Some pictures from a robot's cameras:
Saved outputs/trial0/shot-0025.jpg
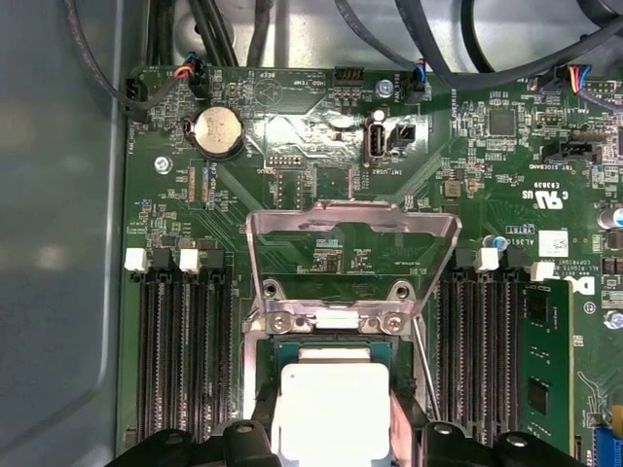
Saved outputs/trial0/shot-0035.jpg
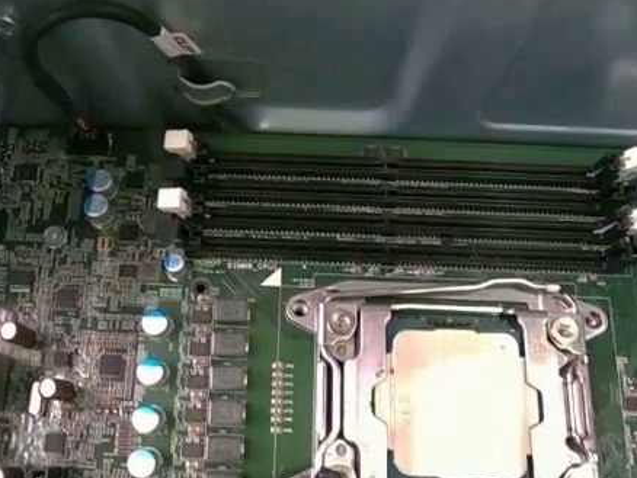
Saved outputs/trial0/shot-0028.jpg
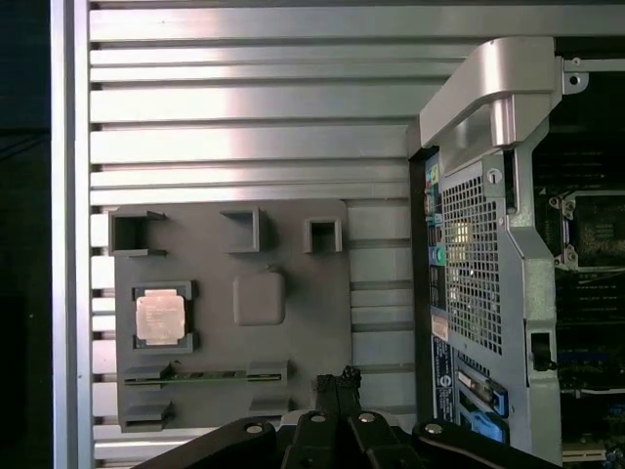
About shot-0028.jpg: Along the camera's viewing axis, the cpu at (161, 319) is 34.3 cm out.
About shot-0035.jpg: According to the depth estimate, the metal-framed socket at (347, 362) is 17.5 cm from the camera.
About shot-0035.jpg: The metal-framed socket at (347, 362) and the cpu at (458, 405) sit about 3.5 cm from each other.
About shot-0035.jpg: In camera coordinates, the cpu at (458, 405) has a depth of 17.1 cm.
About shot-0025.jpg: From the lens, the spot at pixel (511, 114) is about 16.7 cm away.
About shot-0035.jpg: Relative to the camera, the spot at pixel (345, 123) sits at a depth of 20.6 cm.
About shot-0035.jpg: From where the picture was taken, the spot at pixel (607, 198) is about 19.9 cm away.
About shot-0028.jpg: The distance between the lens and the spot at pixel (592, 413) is 34.9 cm.
